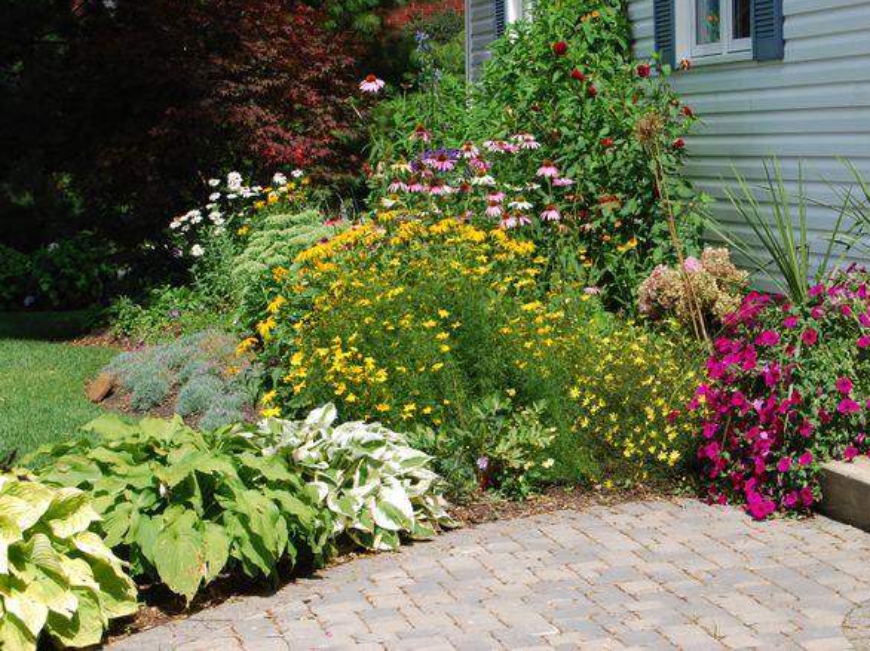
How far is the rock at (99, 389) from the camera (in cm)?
971.1
